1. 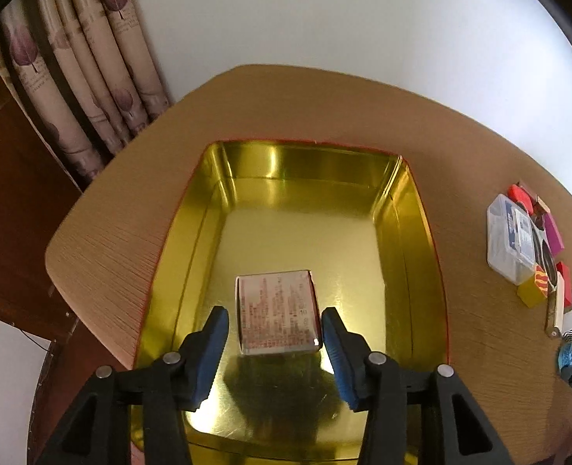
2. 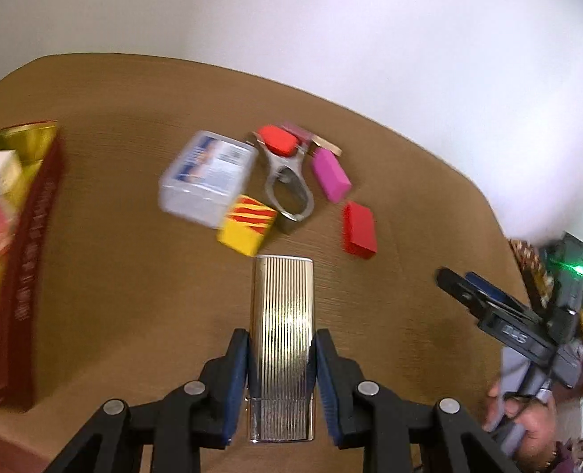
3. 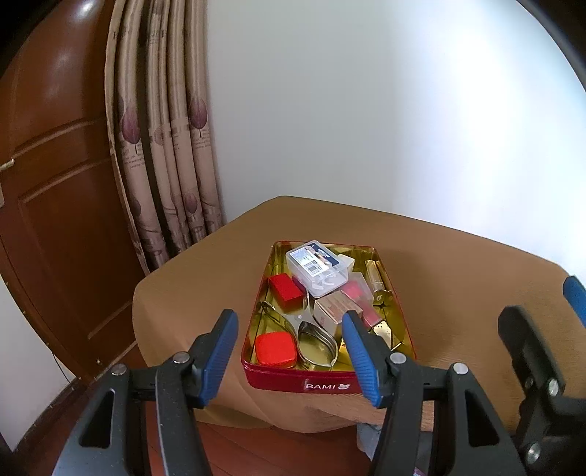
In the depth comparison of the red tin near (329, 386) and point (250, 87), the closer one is the red tin near (329, 386).
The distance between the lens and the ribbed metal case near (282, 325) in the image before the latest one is 10.7 cm.
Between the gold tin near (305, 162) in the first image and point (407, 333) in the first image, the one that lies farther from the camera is the gold tin near (305, 162) in the first image.
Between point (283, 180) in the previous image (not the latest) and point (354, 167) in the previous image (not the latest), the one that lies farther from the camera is point (354, 167) in the previous image (not the latest).
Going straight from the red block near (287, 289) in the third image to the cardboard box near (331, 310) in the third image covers 9.7 cm.
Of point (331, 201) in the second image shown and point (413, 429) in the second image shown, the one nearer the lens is point (413, 429) in the second image shown.
